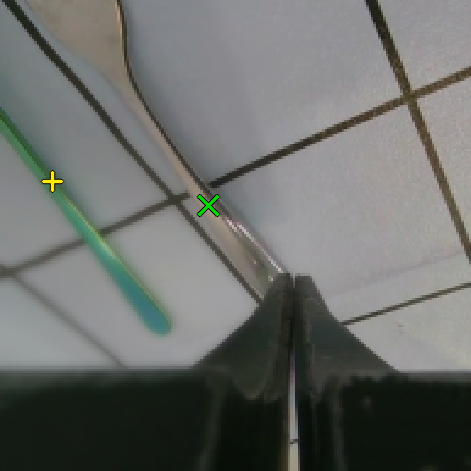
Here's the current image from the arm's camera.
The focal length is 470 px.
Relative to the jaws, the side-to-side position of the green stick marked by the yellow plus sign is 3.1 in left.
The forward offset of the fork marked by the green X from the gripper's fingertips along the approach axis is 1.0 in.
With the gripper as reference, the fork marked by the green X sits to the left.
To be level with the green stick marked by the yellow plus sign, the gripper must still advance 1.1 in.
